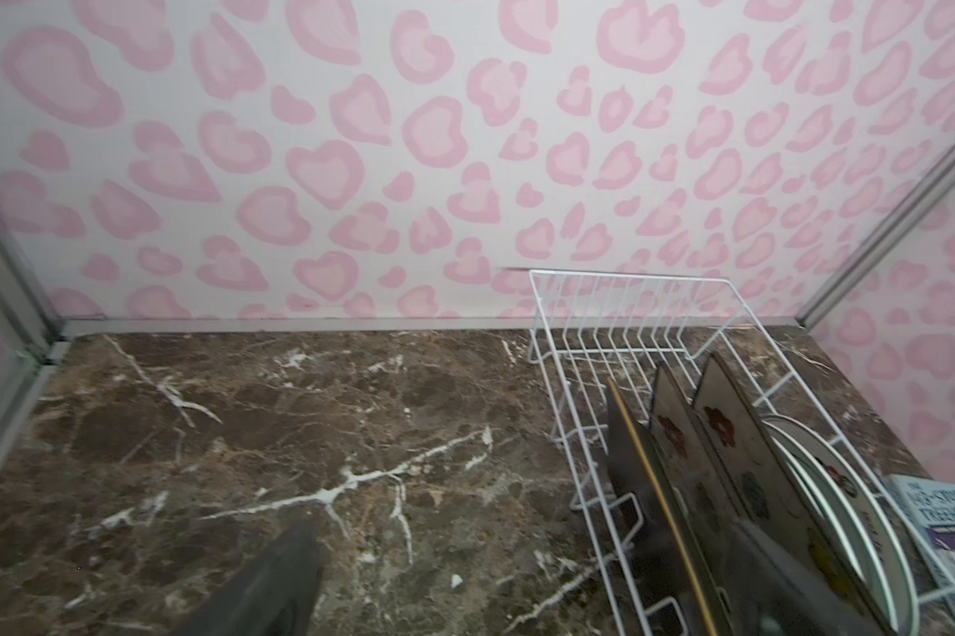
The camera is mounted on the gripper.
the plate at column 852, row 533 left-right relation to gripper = Right
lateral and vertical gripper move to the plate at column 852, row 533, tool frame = Right by 257 mm, then down by 204 mm
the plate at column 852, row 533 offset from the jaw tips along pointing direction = 151 mm
